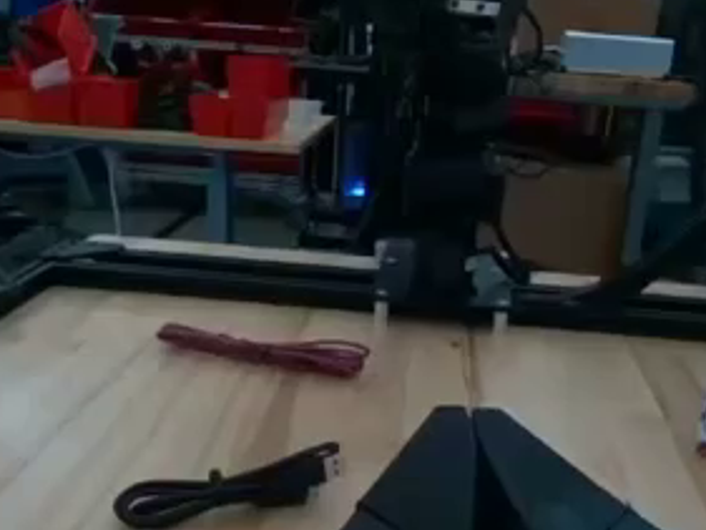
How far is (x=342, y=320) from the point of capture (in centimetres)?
72.6

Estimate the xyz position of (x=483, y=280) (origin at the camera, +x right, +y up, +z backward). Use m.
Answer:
(0.121, -0.015, -0.744)

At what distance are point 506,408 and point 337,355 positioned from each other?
5.27 inches

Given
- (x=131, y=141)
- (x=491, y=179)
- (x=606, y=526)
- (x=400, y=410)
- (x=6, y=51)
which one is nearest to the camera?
(x=606, y=526)

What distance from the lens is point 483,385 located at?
603 mm

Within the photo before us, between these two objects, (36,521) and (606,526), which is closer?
(606,526)

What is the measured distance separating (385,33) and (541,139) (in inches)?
79.25

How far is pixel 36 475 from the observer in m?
0.46

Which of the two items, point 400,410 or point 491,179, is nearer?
point 400,410

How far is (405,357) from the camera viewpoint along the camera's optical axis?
0.65 metres

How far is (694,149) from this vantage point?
2979 mm

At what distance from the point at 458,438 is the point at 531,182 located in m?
2.33

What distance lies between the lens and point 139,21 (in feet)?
13.96

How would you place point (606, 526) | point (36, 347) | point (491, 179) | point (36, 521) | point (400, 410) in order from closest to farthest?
point (606, 526) → point (36, 521) → point (400, 410) → point (36, 347) → point (491, 179)

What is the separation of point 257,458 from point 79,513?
0.11m

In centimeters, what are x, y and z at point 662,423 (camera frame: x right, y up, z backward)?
(21.9, -11.2, -55.6)

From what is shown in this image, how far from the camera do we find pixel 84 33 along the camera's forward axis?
2.35 metres

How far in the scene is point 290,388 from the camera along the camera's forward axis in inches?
22.99

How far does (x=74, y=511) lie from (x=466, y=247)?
0.42m

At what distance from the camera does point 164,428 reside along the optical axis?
1.709 feet

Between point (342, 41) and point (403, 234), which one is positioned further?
point (403, 234)

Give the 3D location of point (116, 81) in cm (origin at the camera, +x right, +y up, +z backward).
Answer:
(-61.0, 47.5, -219.5)

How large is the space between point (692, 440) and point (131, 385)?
38.9 cm
